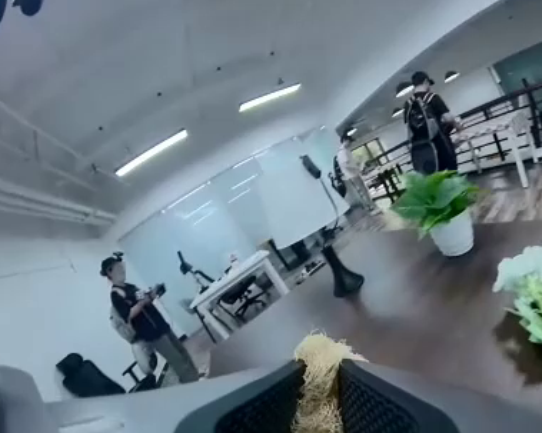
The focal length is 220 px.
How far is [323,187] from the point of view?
0.477 meters

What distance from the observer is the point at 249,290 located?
3446 mm

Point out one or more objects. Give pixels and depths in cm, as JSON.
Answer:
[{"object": "sponge", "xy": [319, 400], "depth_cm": 8.3}]

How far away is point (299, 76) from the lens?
4343mm

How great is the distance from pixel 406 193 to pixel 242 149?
4676 millimetres

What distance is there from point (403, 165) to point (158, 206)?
15.692 ft

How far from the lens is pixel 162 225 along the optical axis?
4.441 metres

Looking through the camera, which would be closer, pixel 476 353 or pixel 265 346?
pixel 476 353

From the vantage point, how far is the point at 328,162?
4.870 metres

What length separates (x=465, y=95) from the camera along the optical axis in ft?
8.663

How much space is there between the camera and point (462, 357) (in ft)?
0.538

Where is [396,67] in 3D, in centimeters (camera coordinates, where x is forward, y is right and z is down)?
(277.5, 178.9, -243.9)

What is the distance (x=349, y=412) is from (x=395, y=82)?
444.1cm

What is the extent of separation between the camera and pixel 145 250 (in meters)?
4.340

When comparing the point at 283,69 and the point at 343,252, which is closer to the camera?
the point at 343,252

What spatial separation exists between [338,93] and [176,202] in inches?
155.51

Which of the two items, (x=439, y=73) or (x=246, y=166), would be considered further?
(x=246, y=166)

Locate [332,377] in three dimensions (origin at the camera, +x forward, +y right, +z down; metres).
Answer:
(0.085, 0.027, 0.079)
